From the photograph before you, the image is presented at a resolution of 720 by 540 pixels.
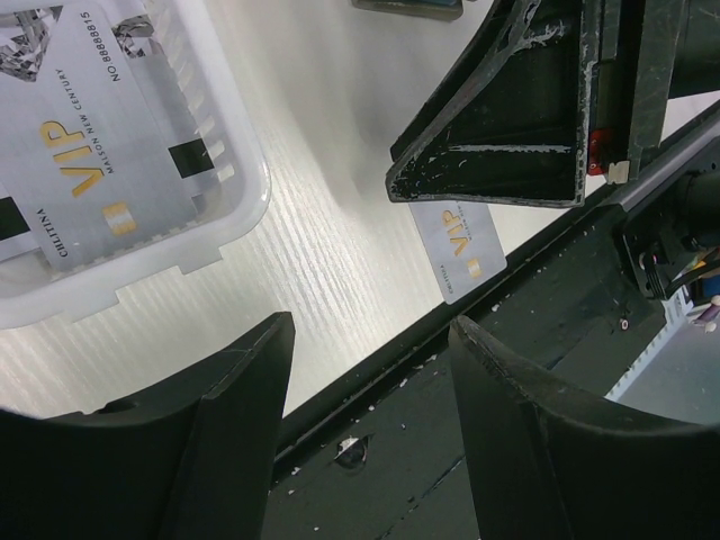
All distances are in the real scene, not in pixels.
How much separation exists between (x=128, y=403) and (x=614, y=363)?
341 mm

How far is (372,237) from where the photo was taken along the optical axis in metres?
0.23

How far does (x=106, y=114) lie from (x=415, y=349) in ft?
0.60

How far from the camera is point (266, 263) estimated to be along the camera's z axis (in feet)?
0.66

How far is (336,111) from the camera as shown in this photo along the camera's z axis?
21.8 centimetres

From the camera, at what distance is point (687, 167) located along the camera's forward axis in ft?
1.21

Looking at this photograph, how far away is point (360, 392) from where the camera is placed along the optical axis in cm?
23.0

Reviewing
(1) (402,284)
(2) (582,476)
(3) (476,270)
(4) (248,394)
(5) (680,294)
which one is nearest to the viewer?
(2) (582,476)

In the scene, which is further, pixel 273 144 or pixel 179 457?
pixel 273 144

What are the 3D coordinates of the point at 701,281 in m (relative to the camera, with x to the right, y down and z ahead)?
(0.300, 0.010, 0.389)

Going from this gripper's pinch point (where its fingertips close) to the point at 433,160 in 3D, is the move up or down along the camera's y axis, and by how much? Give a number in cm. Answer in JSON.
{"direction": "up", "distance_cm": 6.4}

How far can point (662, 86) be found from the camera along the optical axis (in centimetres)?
13.6

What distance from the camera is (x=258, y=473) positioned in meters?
0.11

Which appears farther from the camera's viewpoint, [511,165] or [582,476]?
[511,165]

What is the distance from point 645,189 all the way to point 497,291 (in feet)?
0.57

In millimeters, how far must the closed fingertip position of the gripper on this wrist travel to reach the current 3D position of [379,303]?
84

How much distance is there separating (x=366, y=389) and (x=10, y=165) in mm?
176

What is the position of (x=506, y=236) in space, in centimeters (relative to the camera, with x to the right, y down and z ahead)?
(8.9, -2.2, 27.8)

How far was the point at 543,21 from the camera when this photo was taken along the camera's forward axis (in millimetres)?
134

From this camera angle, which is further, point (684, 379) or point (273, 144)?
point (684, 379)

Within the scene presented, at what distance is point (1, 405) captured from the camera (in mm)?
156

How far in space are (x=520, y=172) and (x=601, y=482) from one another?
0.466ft

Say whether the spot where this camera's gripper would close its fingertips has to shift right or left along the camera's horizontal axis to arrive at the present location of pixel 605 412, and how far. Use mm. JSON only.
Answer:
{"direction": "right", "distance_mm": 39}

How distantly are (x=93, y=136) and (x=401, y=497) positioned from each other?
22.2cm

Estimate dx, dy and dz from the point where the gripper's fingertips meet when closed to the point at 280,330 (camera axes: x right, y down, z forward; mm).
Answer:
(-26, -2, -20)

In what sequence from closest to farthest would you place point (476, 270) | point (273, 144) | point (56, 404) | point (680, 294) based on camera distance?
point (56, 404), point (273, 144), point (476, 270), point (680, 294)

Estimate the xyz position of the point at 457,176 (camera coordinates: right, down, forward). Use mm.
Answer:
(38, -39, 183)
